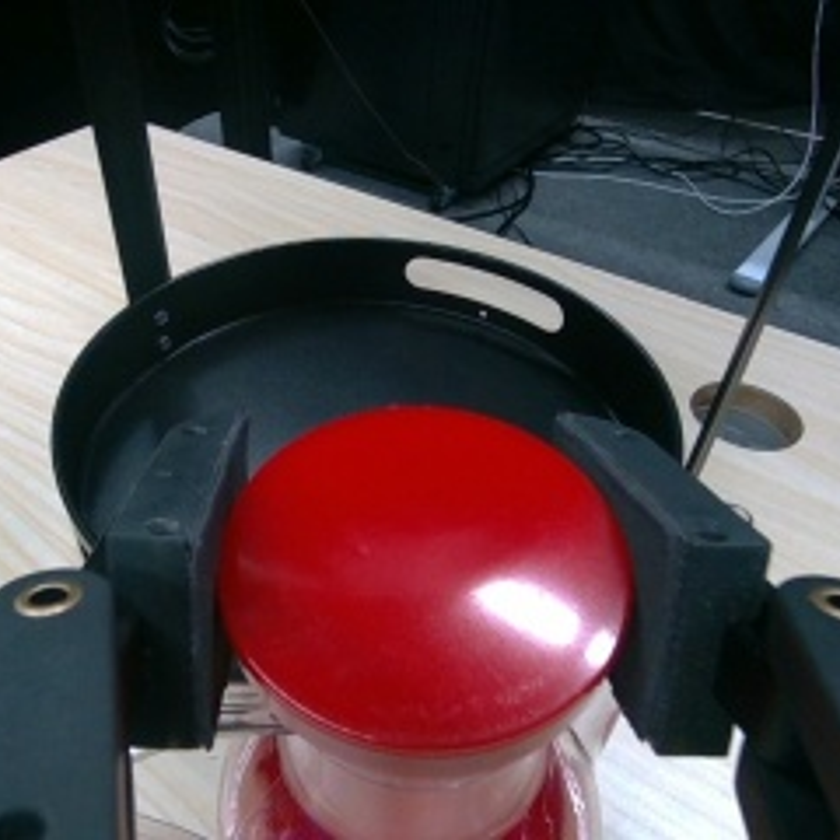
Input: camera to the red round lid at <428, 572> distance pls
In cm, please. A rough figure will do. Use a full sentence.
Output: In this image, the depth of the red round lid at <428, 572> is roughly 8 cm.
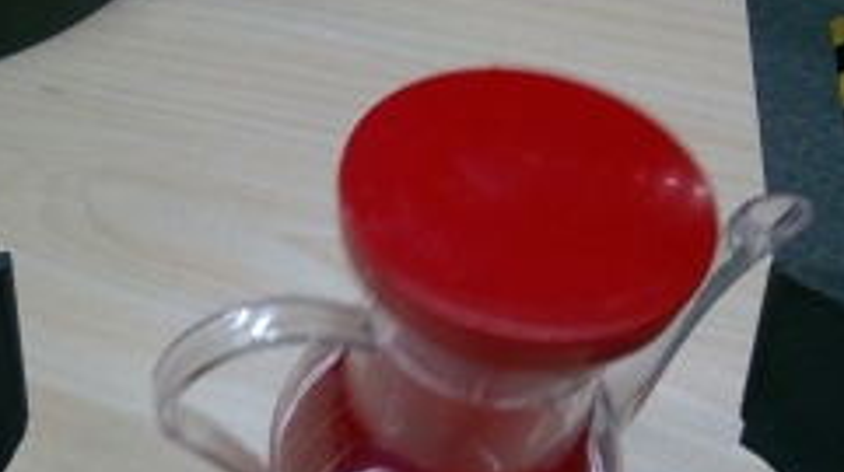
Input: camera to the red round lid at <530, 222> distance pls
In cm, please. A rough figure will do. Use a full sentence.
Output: In this image, the depth of the red round lid at <530, 222> is roughly 9 cm.
